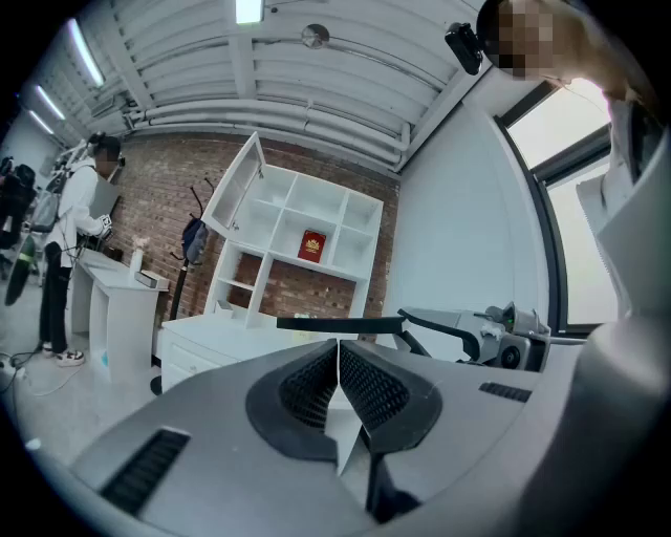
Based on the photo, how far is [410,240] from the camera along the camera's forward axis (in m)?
1.329

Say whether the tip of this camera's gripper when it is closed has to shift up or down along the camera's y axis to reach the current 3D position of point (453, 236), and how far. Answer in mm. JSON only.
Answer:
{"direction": "up", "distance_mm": 249}

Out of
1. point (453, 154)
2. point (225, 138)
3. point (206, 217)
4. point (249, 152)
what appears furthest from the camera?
point (225, 138)

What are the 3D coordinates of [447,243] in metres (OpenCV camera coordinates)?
(0.734, -0.152, 0.919)

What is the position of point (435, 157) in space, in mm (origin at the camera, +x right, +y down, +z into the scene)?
(939, -1031, 1176)

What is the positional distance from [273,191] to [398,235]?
1288 mm

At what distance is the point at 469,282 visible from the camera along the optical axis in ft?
2.295

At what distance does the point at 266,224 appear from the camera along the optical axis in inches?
49.66

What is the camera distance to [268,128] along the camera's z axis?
1330 mm

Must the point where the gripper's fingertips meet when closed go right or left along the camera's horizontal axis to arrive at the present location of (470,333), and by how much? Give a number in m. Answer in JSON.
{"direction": "right", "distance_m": 0.123}

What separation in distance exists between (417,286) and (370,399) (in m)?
1.179

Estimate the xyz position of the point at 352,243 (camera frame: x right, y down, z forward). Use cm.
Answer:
(14.8, -20.5, 139.1)

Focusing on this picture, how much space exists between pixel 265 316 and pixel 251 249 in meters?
0.533

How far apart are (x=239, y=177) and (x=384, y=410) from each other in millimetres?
1185

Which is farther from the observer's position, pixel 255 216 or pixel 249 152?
pixel 255 216

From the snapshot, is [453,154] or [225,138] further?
[225,138]

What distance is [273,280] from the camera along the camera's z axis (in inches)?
50.28

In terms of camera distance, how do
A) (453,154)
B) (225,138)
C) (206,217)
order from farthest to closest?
(225,138)
(453,154)
(206,217)

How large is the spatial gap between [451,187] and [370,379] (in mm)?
1381

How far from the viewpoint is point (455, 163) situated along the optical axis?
92.7 cm

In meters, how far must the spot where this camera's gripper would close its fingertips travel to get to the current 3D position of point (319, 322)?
0.056

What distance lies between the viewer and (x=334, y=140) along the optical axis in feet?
4.700

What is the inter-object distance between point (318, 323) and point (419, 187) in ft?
5.552

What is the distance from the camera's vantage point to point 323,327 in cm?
15.7

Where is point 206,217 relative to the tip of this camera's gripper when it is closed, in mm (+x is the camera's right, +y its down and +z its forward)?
(-678, -307, 553)

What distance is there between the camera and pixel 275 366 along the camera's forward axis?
7.0 centimetres
